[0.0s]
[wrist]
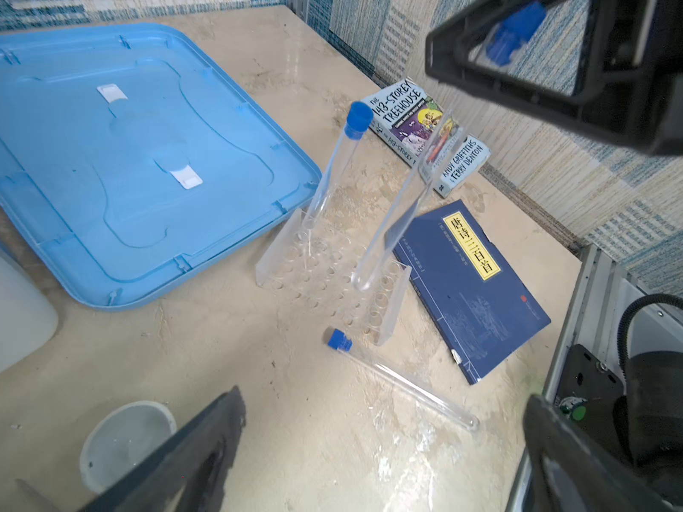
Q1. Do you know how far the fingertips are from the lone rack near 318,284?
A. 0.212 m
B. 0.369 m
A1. A.

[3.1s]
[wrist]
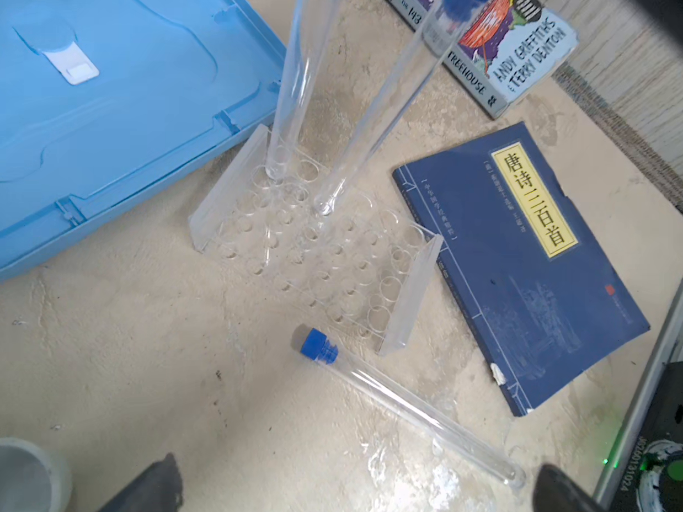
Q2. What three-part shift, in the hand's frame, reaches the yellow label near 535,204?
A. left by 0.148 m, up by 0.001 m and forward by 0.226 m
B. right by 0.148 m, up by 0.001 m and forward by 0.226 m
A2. B.

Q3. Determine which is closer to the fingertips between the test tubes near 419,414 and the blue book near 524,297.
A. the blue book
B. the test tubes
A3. B.

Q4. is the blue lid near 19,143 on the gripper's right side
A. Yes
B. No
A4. B.

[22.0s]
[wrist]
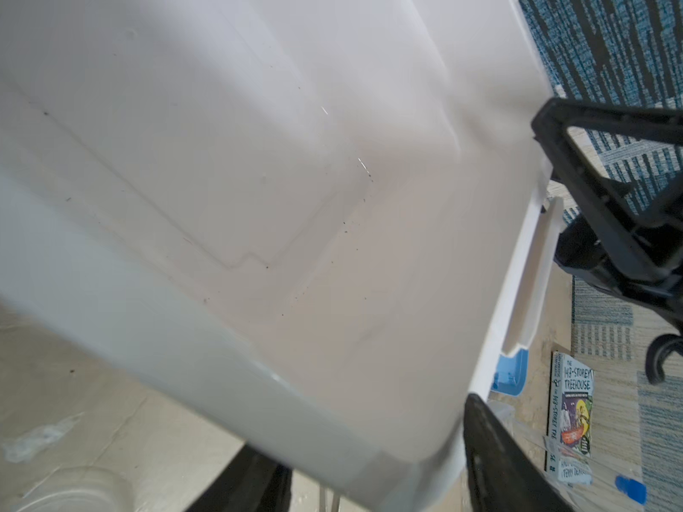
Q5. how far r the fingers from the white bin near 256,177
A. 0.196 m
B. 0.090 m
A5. A.

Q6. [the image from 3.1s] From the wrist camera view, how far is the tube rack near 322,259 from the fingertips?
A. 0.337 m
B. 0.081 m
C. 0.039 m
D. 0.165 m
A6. D.

